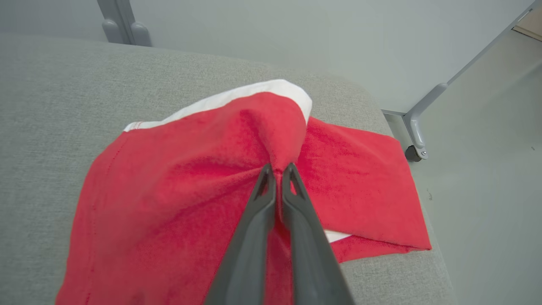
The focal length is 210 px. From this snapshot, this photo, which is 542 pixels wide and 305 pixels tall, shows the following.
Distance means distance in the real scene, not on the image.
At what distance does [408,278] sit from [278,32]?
569 millimetres

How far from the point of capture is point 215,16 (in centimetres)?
50.7

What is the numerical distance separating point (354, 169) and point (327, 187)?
40mm

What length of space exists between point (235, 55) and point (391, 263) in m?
0.591

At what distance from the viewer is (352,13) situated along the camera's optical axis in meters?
0.513

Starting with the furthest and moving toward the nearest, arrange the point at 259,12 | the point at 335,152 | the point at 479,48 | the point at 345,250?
1. the point at 479,48
2. the point at 259,12
3. the point at 335,152
4. the point at 345,250

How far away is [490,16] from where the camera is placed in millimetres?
513

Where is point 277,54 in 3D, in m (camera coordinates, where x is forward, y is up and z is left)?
(0.598, 0.278, -0.019)

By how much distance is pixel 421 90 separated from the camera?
2.403ft

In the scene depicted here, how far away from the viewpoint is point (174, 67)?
28.5 cm

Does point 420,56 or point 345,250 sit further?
point 420,56

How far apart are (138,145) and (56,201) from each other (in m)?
0.089

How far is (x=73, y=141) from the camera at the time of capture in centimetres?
19.5

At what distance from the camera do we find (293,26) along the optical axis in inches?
21.03

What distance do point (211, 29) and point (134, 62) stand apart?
1.071 ft

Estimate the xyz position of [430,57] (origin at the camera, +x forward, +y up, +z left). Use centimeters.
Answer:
(62.0, 28.3, -48.5)

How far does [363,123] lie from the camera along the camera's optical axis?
312mm

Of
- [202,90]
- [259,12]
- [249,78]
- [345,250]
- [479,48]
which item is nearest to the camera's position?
[345,250]

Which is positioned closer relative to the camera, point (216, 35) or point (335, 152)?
point (335, 152)

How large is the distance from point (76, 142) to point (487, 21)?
901mm

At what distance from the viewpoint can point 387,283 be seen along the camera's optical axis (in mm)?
201

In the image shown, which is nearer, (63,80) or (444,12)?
(63,80)

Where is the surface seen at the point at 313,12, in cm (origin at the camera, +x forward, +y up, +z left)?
(50.8, 34.1, -10.5)
